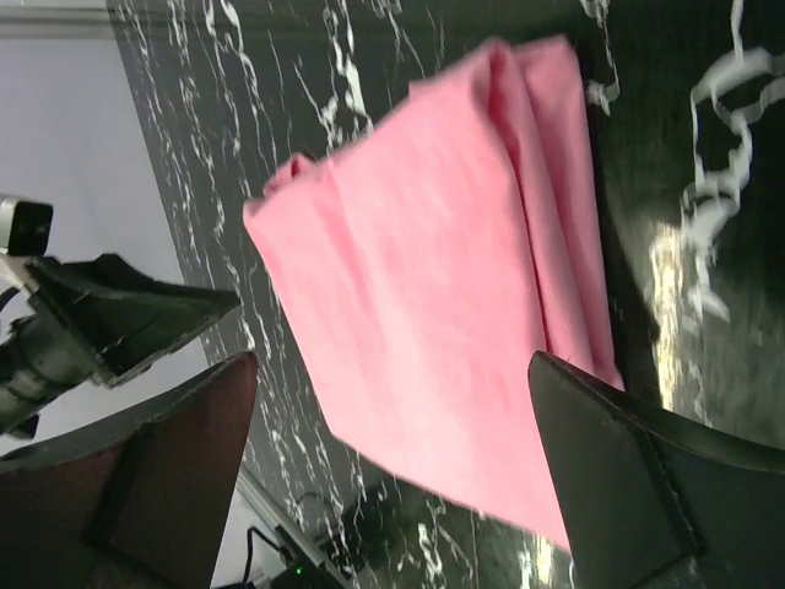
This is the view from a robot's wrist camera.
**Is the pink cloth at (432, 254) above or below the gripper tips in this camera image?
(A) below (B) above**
B

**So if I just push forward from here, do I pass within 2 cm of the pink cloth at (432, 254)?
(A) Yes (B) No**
B

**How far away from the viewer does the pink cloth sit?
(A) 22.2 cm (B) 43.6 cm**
A

